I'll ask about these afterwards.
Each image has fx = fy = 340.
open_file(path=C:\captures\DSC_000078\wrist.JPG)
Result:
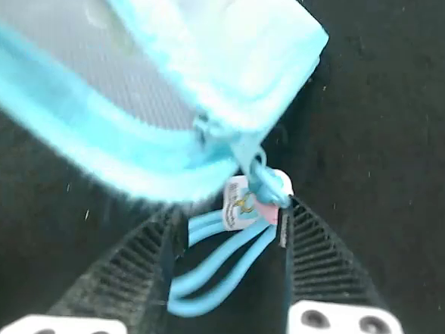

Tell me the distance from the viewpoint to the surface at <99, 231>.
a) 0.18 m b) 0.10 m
a

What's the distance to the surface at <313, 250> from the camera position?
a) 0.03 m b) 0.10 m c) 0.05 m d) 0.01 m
b

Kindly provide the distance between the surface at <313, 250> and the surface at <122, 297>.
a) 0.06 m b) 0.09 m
a

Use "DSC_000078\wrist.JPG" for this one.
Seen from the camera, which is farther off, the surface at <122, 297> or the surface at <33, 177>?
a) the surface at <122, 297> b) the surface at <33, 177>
b

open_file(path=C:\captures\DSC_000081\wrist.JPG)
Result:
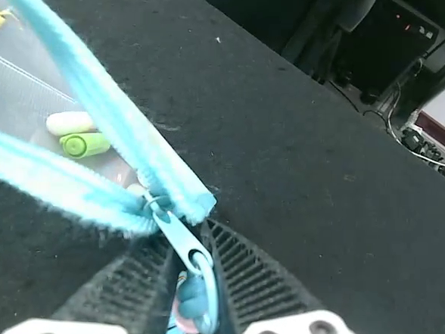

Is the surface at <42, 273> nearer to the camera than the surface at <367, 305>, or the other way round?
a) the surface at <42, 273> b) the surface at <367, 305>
a

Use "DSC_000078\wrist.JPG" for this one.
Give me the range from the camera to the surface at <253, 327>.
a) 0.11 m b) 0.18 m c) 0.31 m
b

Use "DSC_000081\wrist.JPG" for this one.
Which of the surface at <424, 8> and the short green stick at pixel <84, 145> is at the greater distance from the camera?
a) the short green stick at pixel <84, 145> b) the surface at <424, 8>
b

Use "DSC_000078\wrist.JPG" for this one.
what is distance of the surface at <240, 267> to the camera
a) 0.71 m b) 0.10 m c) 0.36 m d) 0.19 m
d

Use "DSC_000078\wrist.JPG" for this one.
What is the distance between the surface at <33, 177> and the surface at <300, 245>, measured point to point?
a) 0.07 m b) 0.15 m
b

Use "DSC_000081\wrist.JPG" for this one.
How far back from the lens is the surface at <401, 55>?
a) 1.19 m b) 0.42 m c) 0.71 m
a

